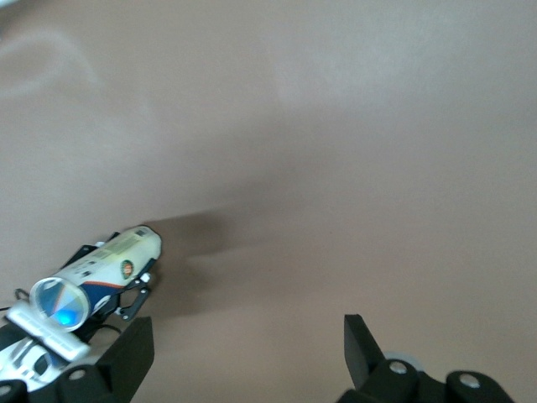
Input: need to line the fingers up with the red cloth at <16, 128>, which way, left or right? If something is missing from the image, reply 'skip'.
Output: skip
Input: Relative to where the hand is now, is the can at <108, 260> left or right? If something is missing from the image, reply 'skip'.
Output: left
